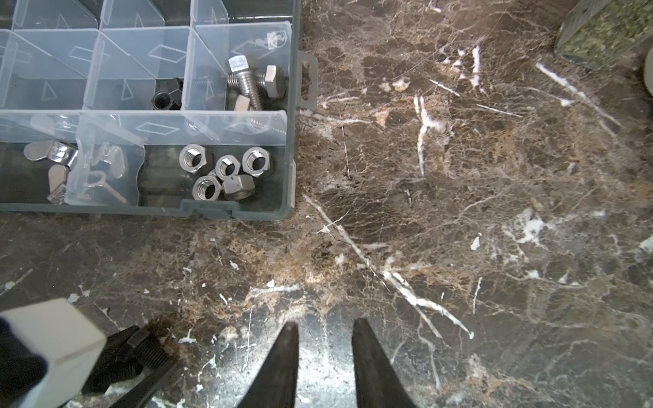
1. How far should the end effector advance along its axis to be level with the nut @ (x=239, y=187)? In inches, please. Just the number.
4.1
2. Up or down in my own frame, to aim at the nut @ (x=239, y=187)?
up
3. How much lateral travel brings the tool tip in line with the nut @ (x=239, y=187)? In inches, please. Just the number. Use signs: + is left.
2.6
